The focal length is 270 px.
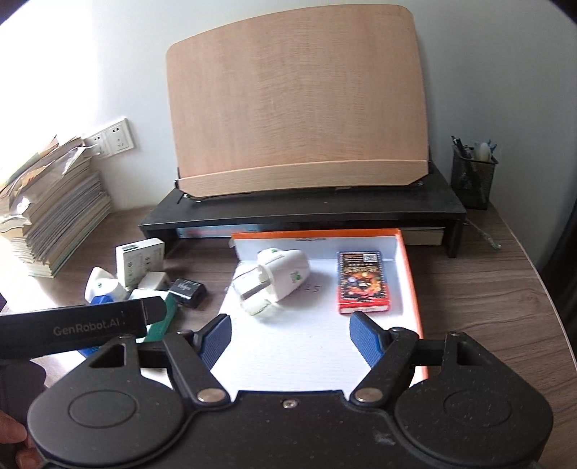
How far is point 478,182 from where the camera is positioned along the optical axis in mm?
375

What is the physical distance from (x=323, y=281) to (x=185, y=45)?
424 mm

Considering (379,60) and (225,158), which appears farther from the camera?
(225,158)

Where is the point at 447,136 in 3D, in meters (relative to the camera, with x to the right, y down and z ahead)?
(0.297, -0.220, 0.410)

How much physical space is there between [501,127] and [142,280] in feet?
2.295

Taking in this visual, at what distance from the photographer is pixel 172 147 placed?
20.89 inches

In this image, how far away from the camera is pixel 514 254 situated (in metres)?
0.305

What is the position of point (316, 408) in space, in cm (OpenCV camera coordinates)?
(0.6, 3.5, 5.3)

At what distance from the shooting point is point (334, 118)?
328 mm

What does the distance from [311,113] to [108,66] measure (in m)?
0.524

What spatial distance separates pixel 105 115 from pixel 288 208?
561 millimetres

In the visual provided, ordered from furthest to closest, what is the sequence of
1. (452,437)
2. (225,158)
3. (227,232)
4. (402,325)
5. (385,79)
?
1. (227,232)
2. (225,158)
3. (385,79)
4. (402,325)
5. (452,437)

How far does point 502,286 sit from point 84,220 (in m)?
0.891

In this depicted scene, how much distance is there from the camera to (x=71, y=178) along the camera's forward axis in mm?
514

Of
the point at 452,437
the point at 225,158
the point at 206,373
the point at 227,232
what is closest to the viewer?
the point at 452,437

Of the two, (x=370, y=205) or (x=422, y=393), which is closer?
(x=422, y=393)

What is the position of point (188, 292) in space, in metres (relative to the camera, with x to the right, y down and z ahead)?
(-0.134, 0.052, 0.336)

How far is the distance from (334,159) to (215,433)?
0.358 meters

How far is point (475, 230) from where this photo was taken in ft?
1.187

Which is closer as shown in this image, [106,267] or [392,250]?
[392,250]

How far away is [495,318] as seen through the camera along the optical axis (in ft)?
0.793

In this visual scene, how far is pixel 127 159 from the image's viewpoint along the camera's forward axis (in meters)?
0.566

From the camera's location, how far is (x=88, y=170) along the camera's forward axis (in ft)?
1.904
